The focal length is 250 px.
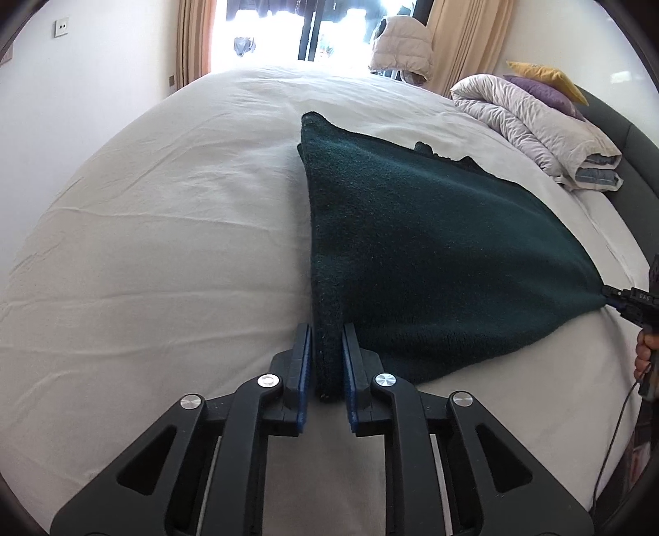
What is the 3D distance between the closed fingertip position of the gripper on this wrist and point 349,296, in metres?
0.026

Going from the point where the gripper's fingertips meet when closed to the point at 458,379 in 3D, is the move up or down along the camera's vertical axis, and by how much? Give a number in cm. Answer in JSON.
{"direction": "down", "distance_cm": 3.5}

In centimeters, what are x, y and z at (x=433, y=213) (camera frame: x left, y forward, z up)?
(-9.6, 20.3, 4.5)

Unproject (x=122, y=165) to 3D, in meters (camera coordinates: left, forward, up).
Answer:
(0.223, 0.202, 0.112)

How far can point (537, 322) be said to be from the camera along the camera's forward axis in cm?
15.9

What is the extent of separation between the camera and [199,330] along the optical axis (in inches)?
4.84

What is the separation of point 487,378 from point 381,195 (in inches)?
6.26

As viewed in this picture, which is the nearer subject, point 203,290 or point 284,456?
point 284,456

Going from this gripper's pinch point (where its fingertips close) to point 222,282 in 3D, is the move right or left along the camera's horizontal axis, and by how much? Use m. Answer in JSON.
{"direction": "left", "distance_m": 0.059}

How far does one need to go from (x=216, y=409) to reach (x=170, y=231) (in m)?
0.140

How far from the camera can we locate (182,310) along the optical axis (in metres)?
0.127

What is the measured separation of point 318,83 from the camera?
585 millimetres

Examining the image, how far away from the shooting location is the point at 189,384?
0.103m

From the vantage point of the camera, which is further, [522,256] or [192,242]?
[522,256]

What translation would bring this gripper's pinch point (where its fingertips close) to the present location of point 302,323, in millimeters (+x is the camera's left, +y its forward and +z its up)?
(10, -3, 5)

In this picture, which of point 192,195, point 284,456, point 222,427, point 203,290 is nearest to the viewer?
point 222,427

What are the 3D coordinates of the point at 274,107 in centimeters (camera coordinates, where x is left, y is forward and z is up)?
(8.2, 36.6, 26.7)

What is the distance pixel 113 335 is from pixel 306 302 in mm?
120

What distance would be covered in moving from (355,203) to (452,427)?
0.160 metres

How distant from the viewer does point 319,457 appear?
0.301ft

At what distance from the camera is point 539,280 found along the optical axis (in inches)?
7.42

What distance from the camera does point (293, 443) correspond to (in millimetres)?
94

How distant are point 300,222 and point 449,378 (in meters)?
0.146

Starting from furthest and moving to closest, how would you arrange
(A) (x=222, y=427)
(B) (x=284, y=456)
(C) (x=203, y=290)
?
(C) (x=203, y=290), (B) (x=284, y=456), (A) (x=222, y=427)

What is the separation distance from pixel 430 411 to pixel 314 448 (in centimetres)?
6.0

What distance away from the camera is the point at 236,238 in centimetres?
16.6

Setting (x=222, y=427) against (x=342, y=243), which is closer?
(x=222, y=427)
